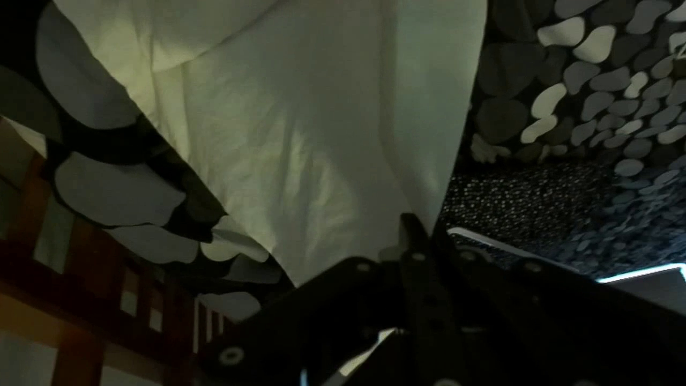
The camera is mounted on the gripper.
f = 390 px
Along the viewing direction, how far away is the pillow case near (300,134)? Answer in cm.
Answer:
17.9 centimeters
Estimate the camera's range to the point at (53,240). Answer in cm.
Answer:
49.9 centimeters
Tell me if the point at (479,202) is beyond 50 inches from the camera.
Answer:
Nope
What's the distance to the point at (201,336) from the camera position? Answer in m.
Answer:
1.014 meters
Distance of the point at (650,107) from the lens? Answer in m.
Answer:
0.595 meters
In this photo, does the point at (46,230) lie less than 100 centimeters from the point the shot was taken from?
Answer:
Yep
